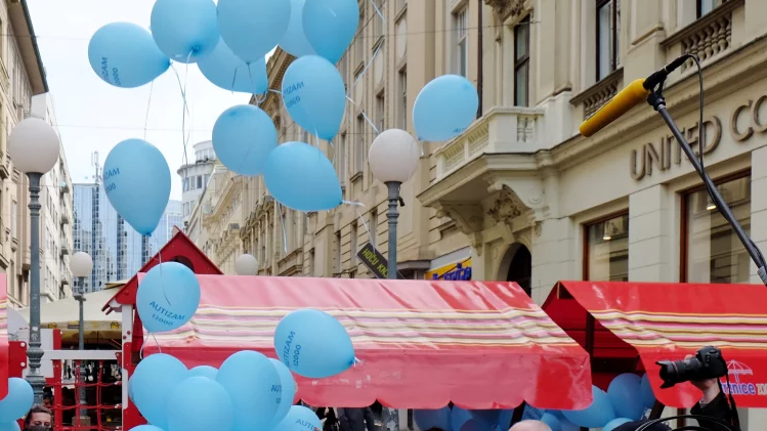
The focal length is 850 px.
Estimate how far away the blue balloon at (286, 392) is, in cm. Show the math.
Opposite edges: (274, 358), (276, 425)
Real size ≈ 34.2 cm
Size in the image = √((276 - 274)² + (425 - 358)²) = 67 px
Distance from the camera = focal length × real size / size in the image = 850 × 34.2 / 67 = 433.9 cm
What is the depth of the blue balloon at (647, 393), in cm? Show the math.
Opposite edges: (643, 374), (651, 408)
Real size ≈ 29.0 cm
Size in the image = √((651 - 643)² + (408 - 374)²) = 35 px
Distance from the camera = focal length × real size / size in the image = 850 × 29.0 / 35 = 704.3 cm
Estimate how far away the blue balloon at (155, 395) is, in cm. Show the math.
Opposite edges: (176, 357), (147, 422)
Real size ≈ 33.7 cm
Size in the image = √((176 - 147)² + (422 - 357)²) = 71 px
Distance from the camera = focal length × real size / size in the image = 850 × 33.7 / 71 = 403.5 cm
